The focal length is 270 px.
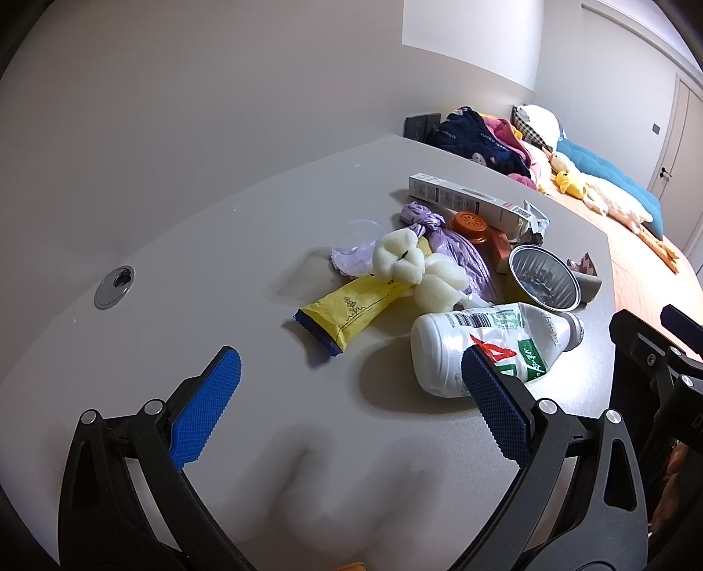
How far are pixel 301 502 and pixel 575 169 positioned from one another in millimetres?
1859

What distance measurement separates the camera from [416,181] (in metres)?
0.33

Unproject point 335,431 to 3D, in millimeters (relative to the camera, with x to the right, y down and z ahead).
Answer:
(-11, 95, 149)

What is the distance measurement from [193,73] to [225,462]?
1.197ft

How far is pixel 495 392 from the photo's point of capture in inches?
3.11

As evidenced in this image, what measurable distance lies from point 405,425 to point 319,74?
17.64 inches

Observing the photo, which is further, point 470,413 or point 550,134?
point 550,134

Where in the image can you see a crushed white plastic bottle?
(482, 342)

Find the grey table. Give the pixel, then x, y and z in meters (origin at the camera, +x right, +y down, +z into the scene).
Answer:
(198, 272), at (-0.156, -0.007, 0.241)

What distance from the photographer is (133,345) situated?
0.18 m

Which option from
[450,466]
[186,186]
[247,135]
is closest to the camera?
[450,466]

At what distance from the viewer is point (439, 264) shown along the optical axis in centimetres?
19.1

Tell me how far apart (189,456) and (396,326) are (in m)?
0.17

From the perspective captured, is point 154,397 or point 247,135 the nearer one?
point 154,397

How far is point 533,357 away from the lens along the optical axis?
153mm

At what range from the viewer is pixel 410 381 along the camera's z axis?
175 millimetres

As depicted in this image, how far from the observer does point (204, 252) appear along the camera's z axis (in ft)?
0.86

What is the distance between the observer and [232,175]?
1.067 ft

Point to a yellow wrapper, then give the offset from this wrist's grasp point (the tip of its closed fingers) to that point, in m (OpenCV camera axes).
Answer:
(346,308), offset (-0.005, -0.014, 0.059)

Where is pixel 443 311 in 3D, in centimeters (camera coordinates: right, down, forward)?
(6.5, 2.4, 18.9)
